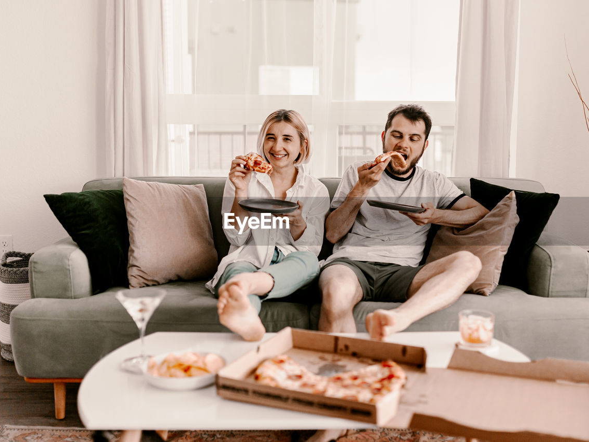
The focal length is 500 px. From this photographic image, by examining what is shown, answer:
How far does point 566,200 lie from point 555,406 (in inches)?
88.9

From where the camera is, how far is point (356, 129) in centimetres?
293

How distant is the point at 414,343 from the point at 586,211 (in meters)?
2.13

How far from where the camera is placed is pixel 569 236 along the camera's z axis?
2.89m

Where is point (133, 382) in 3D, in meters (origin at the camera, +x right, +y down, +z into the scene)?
(-0.34, 0.34, 1.07)

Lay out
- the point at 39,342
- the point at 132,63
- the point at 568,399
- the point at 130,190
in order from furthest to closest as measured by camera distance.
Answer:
the point at 132,63, the point at 130,190, the point at 39,342, the point at 568,399

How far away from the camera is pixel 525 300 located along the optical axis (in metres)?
1.87

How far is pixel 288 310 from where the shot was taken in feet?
6.18

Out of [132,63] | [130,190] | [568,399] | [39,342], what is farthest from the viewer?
[132,63]

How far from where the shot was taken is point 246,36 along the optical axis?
112 inches

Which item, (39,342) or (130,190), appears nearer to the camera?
(39,342)

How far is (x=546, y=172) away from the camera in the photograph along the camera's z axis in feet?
9.45

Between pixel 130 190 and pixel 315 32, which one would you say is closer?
pixel 130 190

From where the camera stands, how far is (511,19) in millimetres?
2713

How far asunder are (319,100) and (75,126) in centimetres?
138

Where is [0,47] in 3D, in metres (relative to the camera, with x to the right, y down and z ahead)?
(-1.60, -0.94, 2.77)

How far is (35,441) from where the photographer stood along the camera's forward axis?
171 cm

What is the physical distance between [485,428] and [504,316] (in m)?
1.05

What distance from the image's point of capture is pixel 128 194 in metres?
2.19

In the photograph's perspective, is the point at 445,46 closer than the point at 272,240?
No

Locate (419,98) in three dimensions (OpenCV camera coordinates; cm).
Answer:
(73, -71, 290)

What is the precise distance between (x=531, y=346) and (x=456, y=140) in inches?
52.2

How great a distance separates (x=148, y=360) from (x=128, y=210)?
115 centimetres
